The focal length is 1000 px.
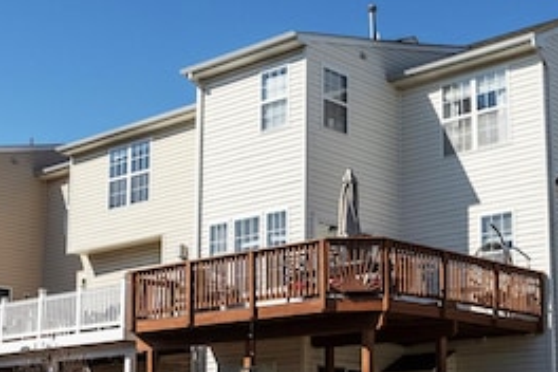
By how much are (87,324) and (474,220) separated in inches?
347

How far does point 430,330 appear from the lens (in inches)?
761

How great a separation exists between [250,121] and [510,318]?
25.0 ft

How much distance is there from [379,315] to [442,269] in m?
1.57

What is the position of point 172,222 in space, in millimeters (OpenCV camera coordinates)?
(-2694, 954, 25767)

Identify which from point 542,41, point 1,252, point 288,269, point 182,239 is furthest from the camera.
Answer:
point 1,252

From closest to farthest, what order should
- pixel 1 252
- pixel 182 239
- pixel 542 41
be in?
pixel 542 41
pixel 182 239
pixel 1 252

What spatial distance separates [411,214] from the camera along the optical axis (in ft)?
76.6

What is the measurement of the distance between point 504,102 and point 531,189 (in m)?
2.15

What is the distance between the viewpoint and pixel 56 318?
23052mm

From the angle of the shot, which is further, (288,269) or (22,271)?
(22,271)

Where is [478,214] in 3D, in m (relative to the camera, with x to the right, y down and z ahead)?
(4.42, 0.62, 22.01)

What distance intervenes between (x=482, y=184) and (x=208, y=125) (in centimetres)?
672

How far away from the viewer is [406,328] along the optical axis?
19.2 metres

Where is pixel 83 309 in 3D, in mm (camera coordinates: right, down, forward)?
(-4296, 2735, 22331)

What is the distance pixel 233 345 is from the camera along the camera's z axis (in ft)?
72.6

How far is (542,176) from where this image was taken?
20894 mm

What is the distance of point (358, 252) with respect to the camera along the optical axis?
17.4 meters

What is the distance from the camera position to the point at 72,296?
2275 cm

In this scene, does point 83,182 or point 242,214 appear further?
point 83,182

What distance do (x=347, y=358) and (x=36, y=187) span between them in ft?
48.8

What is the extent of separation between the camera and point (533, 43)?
2123cm

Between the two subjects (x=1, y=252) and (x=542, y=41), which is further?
(x=1, y=252)
